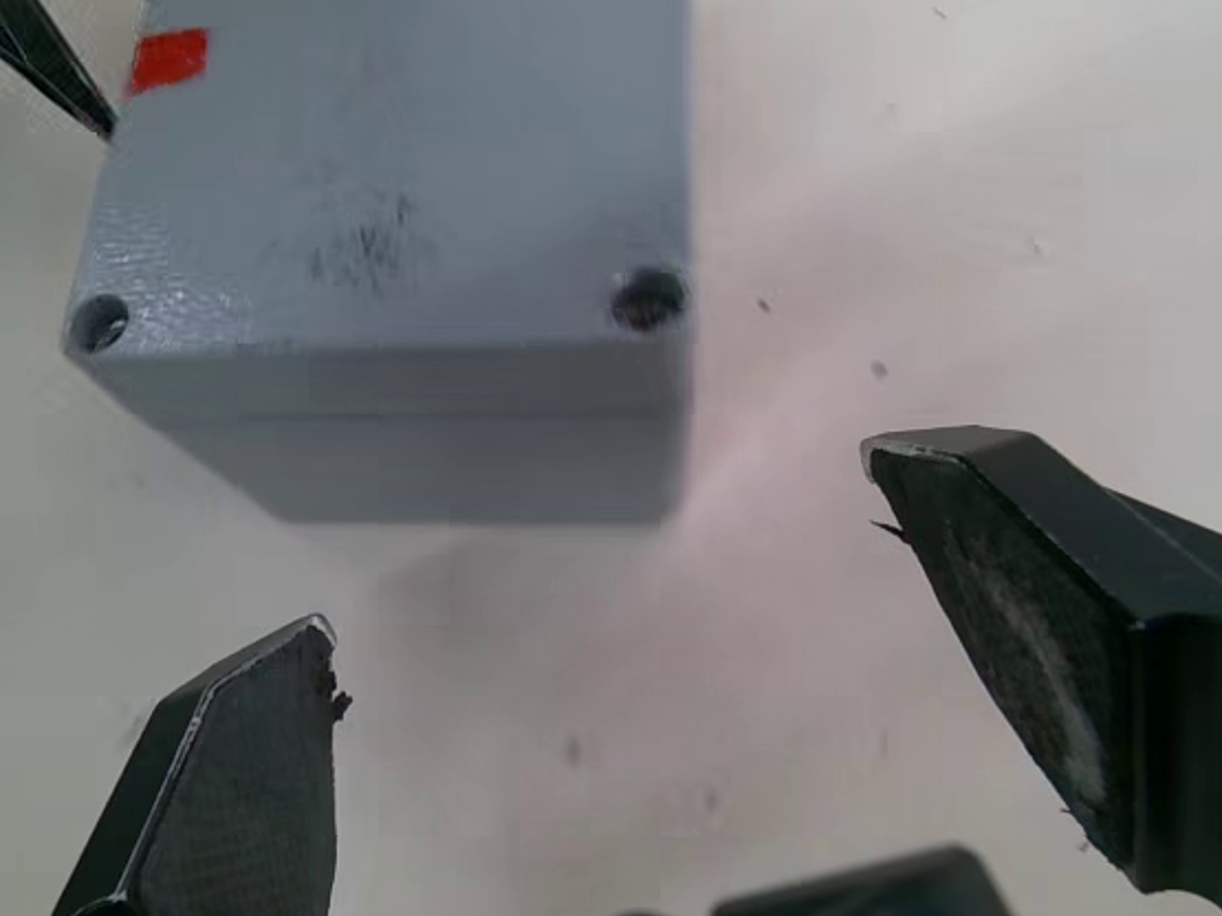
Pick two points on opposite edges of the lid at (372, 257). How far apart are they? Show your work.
Actual size ≈ 6.7 cm
Endpoints: (82, 257), (692, 257)
Size in the image = 692 − 82 = 610 px
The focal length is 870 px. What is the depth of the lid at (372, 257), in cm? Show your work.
Depth = focal length × actual size / size in the image = 870 × 6.7 / 610 = 9.6 cm
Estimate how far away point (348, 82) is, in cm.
9.8
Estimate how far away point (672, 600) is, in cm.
13.1
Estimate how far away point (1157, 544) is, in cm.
6.5
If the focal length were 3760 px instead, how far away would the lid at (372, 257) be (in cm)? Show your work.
Depth = focal length × actual size / size in the image = 3760 × 6.7 / 610 = 41.3 cm
